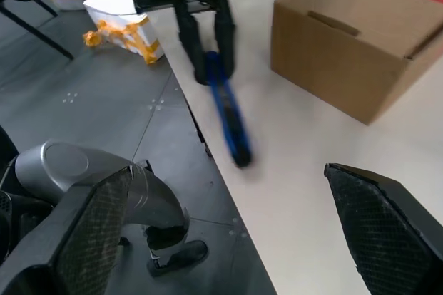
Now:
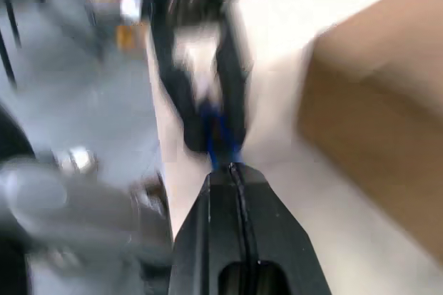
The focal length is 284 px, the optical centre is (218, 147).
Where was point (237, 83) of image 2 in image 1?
[232, 26]
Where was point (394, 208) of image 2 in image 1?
[344, 97]
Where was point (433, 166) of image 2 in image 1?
[360, 56]
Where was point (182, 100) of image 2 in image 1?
[194, 41]
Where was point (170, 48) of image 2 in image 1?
[183, 3]
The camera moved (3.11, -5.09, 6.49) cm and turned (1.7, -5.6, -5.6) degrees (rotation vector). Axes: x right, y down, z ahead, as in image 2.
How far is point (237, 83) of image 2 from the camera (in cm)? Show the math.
Same point in image 1: (232, 26)
Lens distortion: small
Without the rotation = (232, 26) rotated by (-1.7, 5.6, 5.6) degrees = (271, 38)
Parallax in y = 38 - 83 = -45 px
Pixels from centre = 38 - 147 = -109 px
Depth = (focal length × move down - pixels from centre × move ahead) / parallax = (284 × (-5.09) - (-109) × 6.49) / (-45) = (-1445.56 - (-707.41)) / (-45) = -738.15 / (-45) = 16.4 cm
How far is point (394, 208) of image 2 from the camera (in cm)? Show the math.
Same point in image 1: (344, 97)
Lens distortion: small
Without the rotation = (344, 97) rotated by (-1.7, 5.6, 5.6) degrees = (382, 118)
Parallax in y = 118 - 208 = -90 px
Pixels from centre = 118 - 147 = -29 px
Depth = (focal length × move down - pixels from centre × move ahead) / parallax = (284 × (-5.09) - (-29) × 6.49) / (-90) = (-1445.56 - (-188.21)) / (-90) = -1257.35 / (-90) = 14.0 cm
